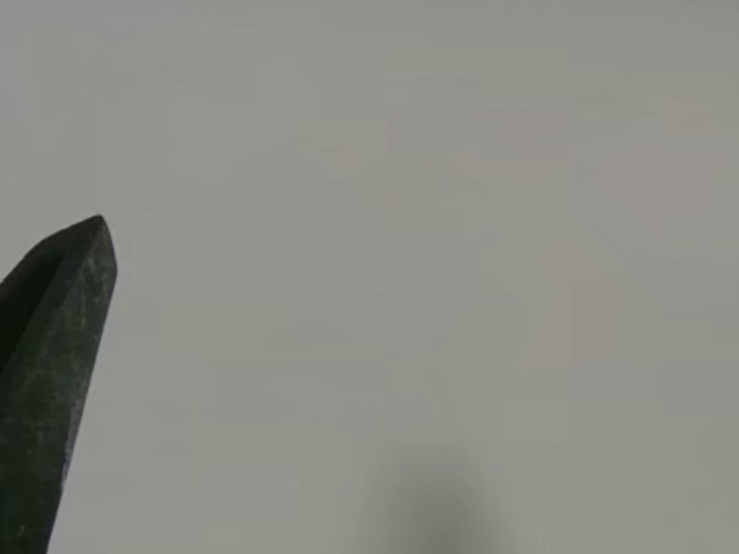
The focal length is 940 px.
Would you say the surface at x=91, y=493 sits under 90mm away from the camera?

no

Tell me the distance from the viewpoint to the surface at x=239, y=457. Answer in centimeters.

20.7cm

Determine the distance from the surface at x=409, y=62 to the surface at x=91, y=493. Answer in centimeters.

18.7cm

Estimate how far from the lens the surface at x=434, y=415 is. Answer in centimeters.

21.6cm

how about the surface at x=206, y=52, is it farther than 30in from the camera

no

